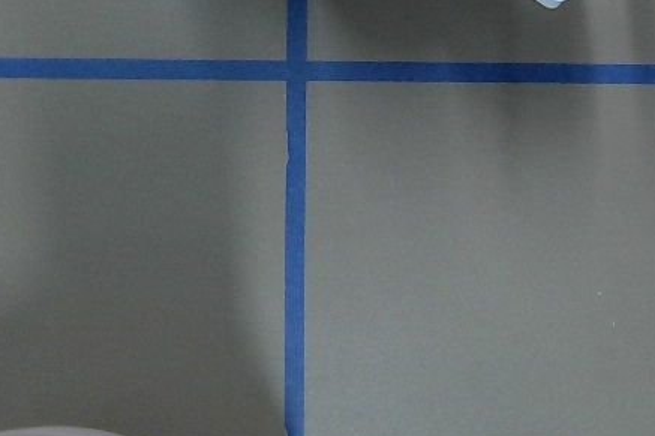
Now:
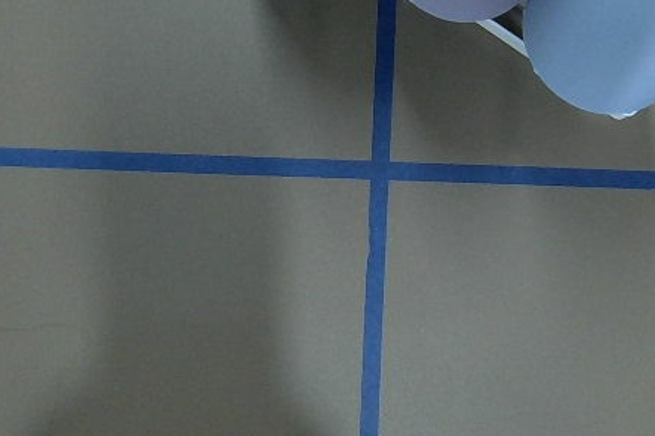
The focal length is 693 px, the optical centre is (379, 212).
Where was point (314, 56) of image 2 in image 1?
out of view
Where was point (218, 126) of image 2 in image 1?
[121, 28]
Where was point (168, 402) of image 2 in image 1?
[81, 324]
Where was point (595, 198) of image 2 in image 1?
[529, 95]
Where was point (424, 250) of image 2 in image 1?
[347, 156]
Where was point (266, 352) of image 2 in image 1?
[182, 269]
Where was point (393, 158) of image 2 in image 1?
[310, 56]
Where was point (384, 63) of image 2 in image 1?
out of view
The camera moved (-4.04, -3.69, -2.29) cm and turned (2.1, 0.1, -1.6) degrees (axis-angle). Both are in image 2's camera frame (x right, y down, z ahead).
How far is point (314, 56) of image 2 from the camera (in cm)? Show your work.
Same point in image 1: out of view, so can't triangulate
Depth by eye ≈ 37.2 cm
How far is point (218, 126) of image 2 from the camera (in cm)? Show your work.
Same point in image 1: (121, 28)
Lens distortion: small
With the camera's turn undone = (121, 28) rotated by (-2.1, -0.1, 1.6) degrees = (127, 48)
Parallax in x = 127 - 218 = -91 px
Pixels from centre = 127 - 379 = -252 px
Depth = (focal length × move right - pixels from centre × move ahead) / parallax = (693 × (-4.04) - (-252) × (-2.29)) / (-91) = (-2799.72 - 577.08) / (-91) = -3376.8 / (-91) = 37.1 cm
